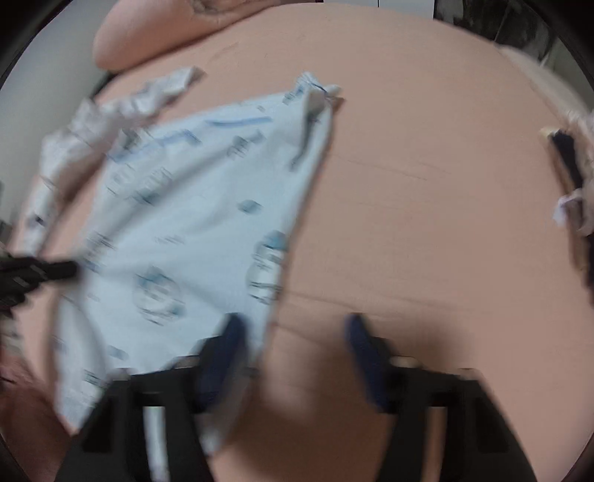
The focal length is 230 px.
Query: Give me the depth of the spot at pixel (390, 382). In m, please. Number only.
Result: 0.070
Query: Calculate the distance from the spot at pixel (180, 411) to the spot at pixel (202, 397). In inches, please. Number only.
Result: 0.5
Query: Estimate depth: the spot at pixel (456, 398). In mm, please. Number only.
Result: 54
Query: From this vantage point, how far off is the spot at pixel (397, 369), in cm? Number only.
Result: 7.3
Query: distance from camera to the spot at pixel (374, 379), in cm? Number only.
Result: 7.7
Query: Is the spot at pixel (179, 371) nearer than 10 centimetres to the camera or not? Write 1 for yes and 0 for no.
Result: 1
